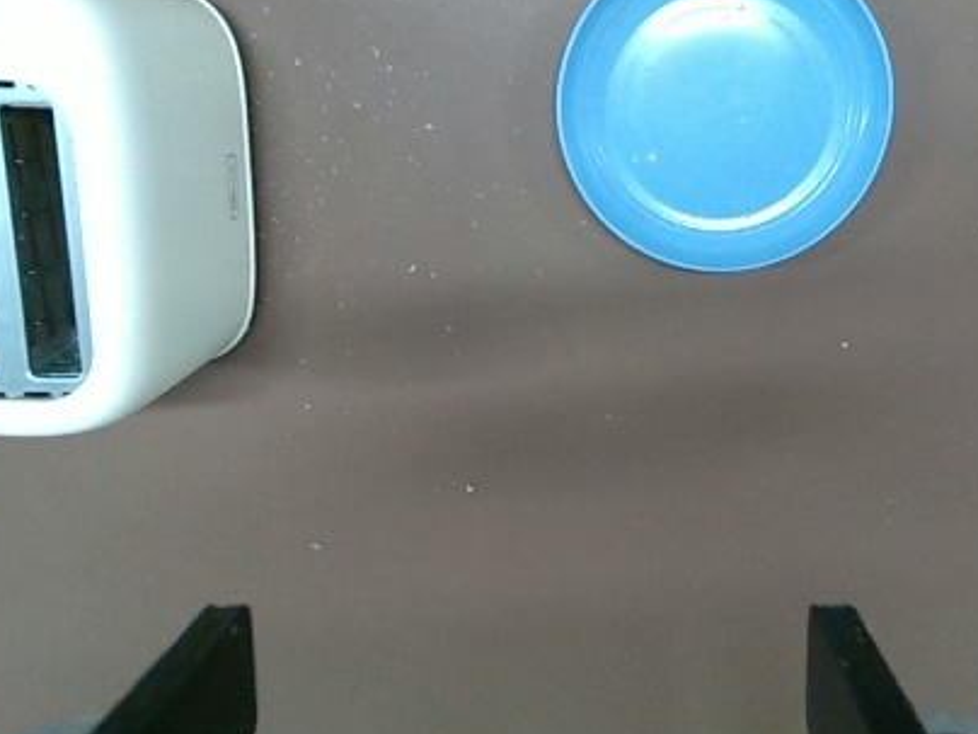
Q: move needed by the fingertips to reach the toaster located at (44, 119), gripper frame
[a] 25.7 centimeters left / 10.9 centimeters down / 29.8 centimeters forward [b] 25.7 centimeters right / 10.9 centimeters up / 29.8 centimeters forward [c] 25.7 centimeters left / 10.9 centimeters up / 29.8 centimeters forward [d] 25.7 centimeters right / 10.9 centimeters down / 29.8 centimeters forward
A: c
